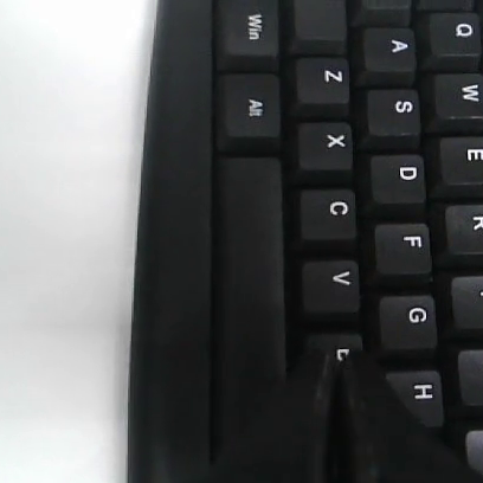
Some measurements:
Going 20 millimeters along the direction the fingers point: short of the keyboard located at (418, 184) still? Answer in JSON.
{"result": true}

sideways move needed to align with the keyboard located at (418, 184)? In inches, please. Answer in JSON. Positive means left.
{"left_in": -0.9}

